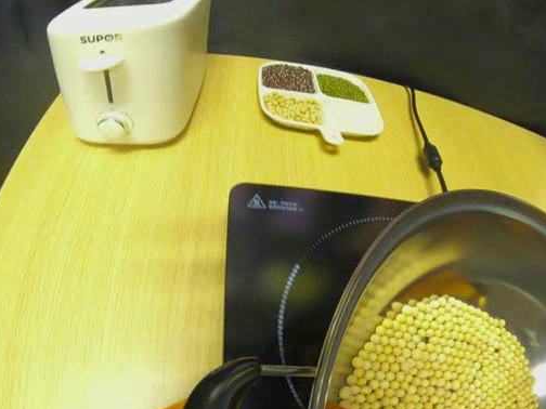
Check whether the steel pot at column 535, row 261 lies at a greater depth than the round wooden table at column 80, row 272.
no
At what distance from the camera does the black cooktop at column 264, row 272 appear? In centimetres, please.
21.8 centimetres
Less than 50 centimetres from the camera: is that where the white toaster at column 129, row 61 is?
yes
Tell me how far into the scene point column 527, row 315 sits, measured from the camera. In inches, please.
7.7 inches
